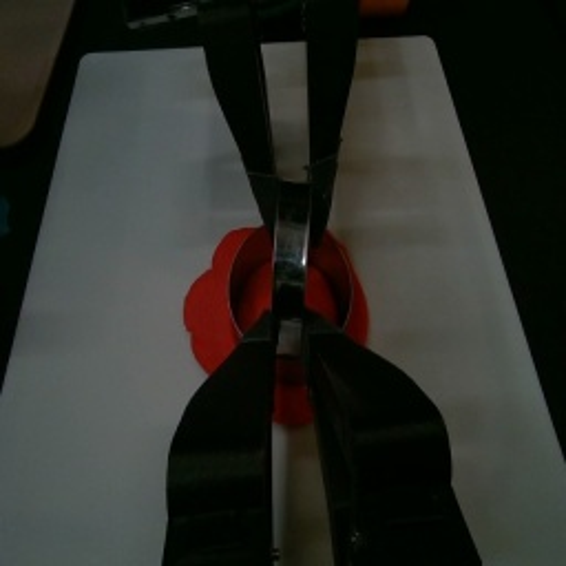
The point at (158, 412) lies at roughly 145 mm from the camera.
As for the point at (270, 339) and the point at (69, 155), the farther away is the point at (69, 155).
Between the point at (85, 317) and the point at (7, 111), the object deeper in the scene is the point at (7, 111).
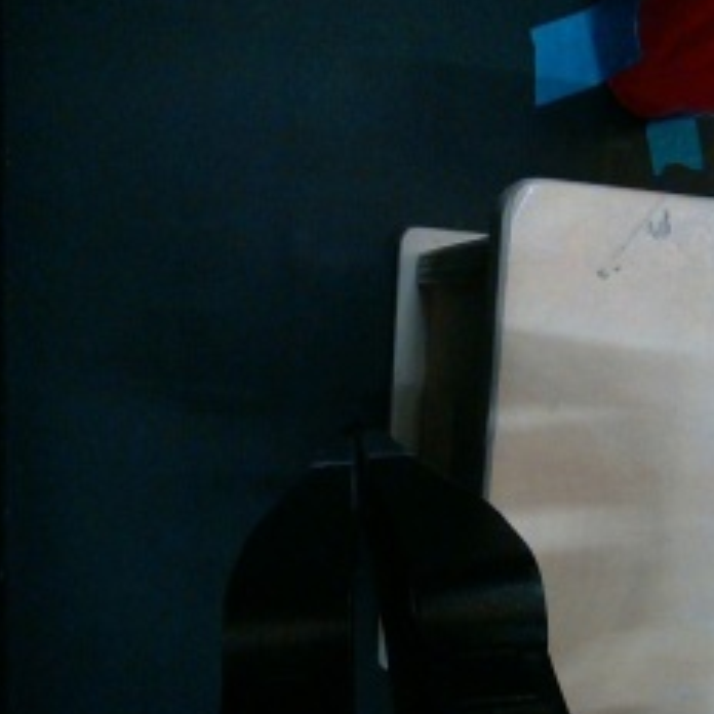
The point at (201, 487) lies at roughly 216 mm from the camera.
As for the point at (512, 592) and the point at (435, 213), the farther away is the point at (435, 213).
